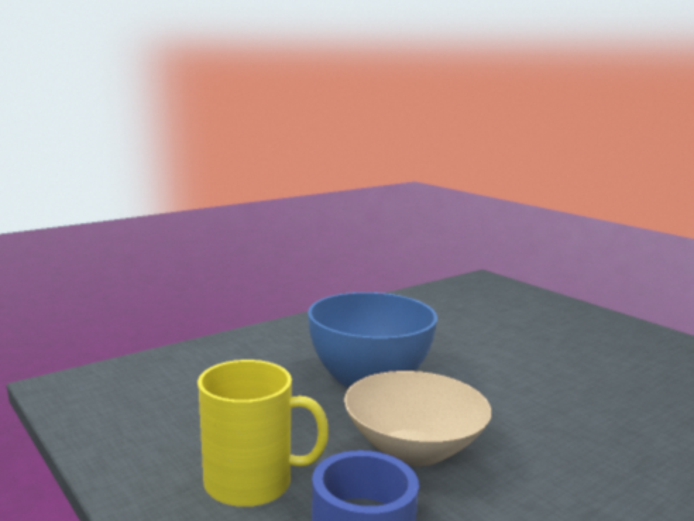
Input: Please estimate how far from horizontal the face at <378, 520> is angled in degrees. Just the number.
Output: 89
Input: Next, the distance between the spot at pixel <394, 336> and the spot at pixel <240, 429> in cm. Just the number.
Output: 26
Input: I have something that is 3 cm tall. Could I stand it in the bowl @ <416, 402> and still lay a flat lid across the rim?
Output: yes
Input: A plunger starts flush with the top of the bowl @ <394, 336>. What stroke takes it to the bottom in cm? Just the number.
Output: 9
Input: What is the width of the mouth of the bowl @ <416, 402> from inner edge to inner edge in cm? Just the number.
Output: 15
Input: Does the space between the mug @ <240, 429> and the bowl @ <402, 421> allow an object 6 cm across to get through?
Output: no
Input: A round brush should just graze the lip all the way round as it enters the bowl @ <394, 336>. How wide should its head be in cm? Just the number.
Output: 16
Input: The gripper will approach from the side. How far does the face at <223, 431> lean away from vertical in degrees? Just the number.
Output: 0
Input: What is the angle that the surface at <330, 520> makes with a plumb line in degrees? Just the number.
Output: 0
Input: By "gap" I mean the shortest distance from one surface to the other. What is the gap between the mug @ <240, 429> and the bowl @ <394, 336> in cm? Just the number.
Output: 15
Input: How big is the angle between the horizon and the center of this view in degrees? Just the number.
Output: 16
